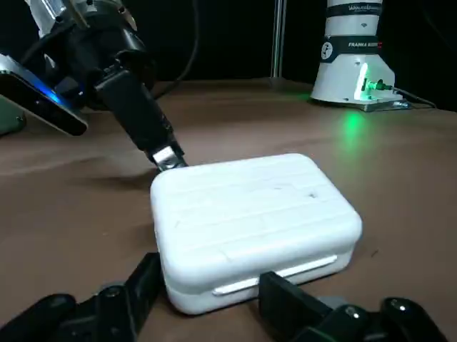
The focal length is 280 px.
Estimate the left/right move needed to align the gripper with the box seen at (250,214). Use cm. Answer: 1.9 centimetres right
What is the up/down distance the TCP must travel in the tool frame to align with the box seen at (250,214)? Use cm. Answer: 3.2 centimetres up
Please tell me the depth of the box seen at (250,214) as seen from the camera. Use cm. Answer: 14.0 centimetres
